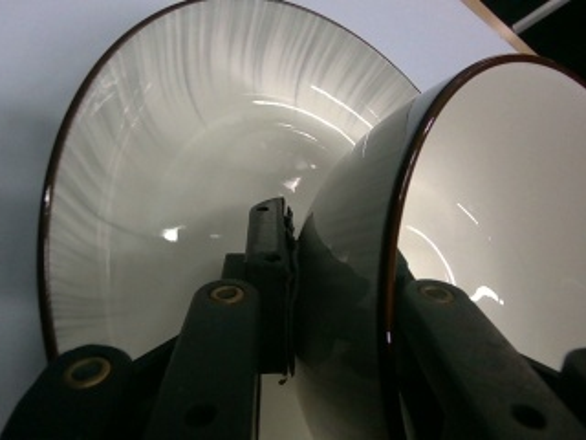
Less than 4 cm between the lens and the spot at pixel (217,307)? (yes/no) no
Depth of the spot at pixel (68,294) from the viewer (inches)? Maybe 2.9 in.
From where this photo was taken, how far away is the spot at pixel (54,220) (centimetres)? It's roughly 7.3 cm from the lens.
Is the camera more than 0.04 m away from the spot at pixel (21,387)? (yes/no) yes
